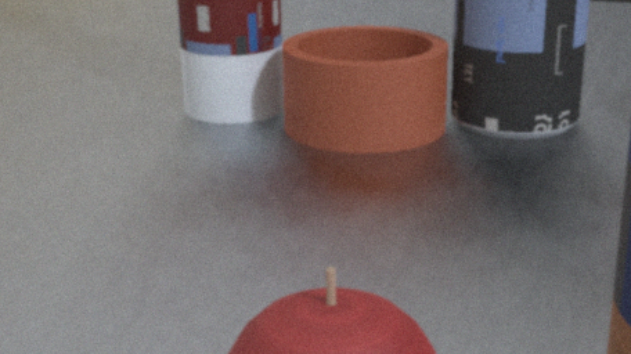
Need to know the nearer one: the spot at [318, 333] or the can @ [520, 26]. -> the spot at [318, 333]
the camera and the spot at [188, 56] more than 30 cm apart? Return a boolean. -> true
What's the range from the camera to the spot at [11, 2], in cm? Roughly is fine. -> 94 cm
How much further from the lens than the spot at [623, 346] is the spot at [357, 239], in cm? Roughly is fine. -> 15 cm
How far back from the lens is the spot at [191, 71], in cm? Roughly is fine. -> 60 cm
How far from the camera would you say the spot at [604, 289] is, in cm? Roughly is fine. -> 40 cm
